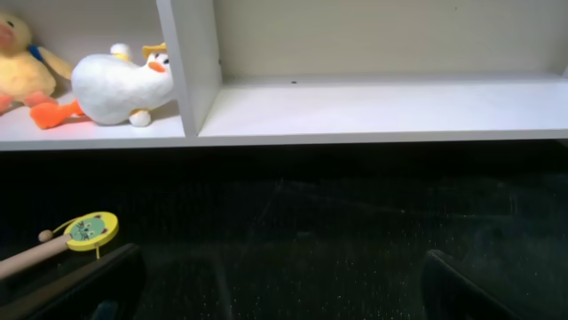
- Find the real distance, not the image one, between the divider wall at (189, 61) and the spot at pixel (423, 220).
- approx. 302 millimeters
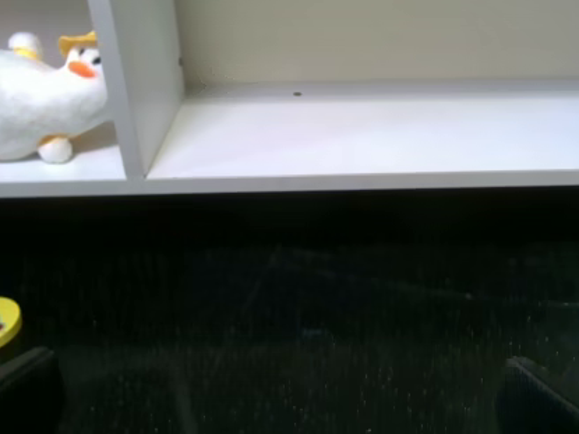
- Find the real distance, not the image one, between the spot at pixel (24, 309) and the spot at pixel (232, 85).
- approx. 275 millimeters
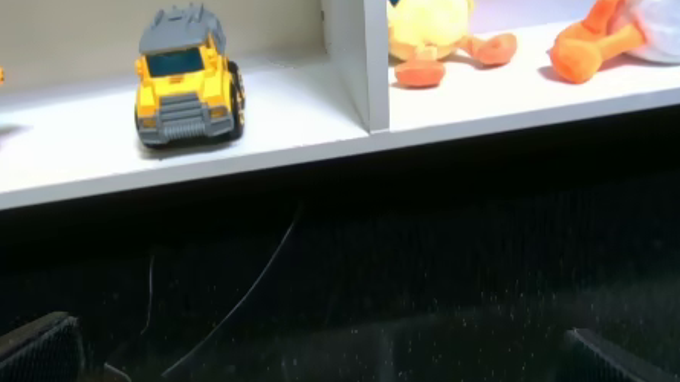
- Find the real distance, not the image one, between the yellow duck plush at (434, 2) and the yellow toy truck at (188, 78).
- approx. 194 millimeters
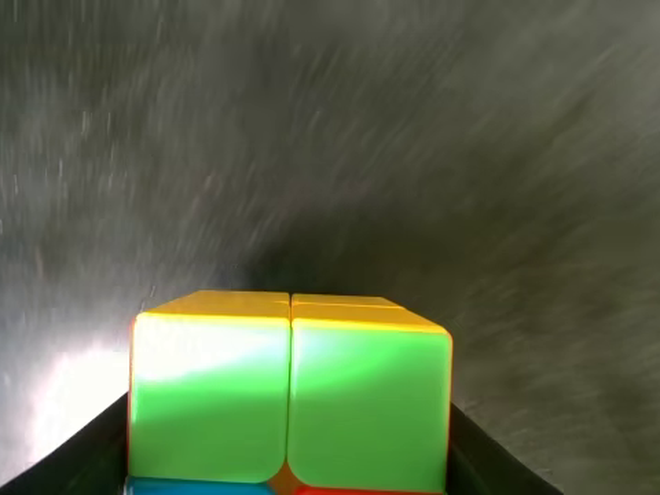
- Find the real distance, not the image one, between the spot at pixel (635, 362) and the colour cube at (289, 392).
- approx. 146 millimeters
